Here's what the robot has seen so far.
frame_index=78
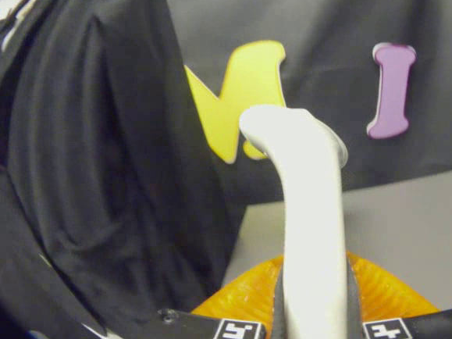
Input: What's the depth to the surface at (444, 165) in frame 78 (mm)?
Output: Somewhere near 523 millimeters.
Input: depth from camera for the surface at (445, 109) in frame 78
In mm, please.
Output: I'd say 471 millimeters.
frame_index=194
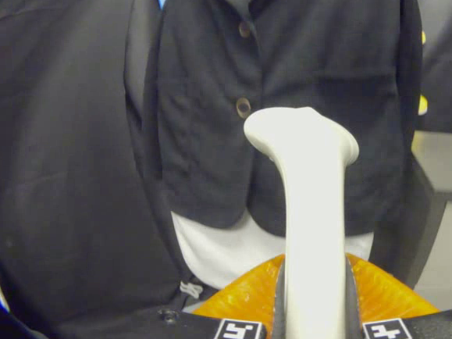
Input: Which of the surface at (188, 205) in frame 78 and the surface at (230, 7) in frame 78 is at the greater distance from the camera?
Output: I think the surface at (230, 7) in frame 78.
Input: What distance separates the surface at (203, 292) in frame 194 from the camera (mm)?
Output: Roughly 1504 millimeters from the viewpoint.
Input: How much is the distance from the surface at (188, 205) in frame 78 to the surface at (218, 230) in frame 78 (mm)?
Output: ~54 millimeters
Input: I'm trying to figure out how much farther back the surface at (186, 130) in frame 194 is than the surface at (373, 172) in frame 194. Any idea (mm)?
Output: Close to 99 millimeters.
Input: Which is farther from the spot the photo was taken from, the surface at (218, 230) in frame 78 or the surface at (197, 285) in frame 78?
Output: The surface at (218, 230) in frame 78.
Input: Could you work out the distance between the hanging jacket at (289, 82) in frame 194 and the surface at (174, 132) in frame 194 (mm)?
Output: My estimate is 189 millimeters.
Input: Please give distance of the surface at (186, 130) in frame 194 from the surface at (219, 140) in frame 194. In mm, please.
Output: I get 60 millimeters.
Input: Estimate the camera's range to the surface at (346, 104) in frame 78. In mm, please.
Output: Depth: 551 millimeters.
